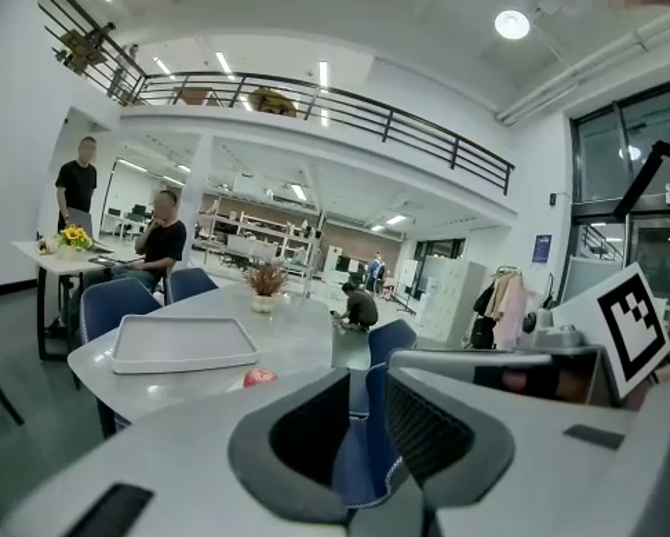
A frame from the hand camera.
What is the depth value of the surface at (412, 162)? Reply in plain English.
9.0 feet or so.
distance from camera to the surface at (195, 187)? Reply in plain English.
Close to 9.1 feet.
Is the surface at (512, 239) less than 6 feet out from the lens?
No.
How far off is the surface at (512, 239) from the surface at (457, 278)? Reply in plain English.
Around 4.3 feet, point to point.
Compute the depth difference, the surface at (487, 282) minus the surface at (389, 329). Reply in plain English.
The gap is 7.4 feet.
